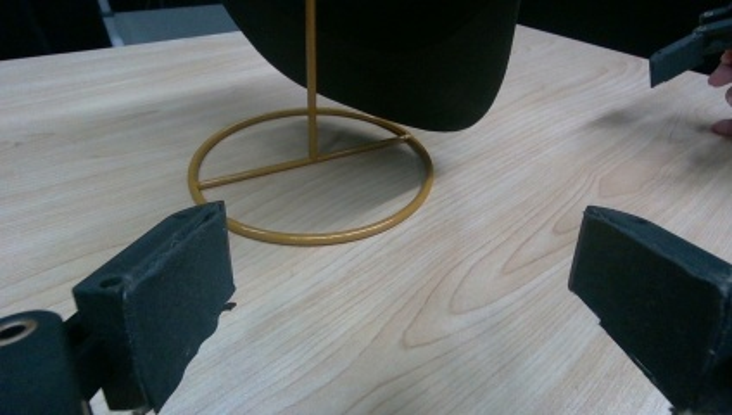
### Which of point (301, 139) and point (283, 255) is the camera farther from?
point (301, 139)

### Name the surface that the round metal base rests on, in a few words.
A light wood-grain tabletop

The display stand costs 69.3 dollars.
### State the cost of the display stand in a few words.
69.3 dollars

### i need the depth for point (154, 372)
6.4 cm

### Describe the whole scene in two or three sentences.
A gold-coloured wire stand with a round base holds up a dark object with a curved lower edge, which looks like the brim of a cap. Two dark gripper fingers reach in from the bottom corners. Part of another dark gripper and someone's fingertips are visible at the upper right.

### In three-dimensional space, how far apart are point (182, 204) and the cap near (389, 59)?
14.2 cm

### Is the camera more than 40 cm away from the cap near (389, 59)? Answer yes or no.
no

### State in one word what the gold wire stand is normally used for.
Display

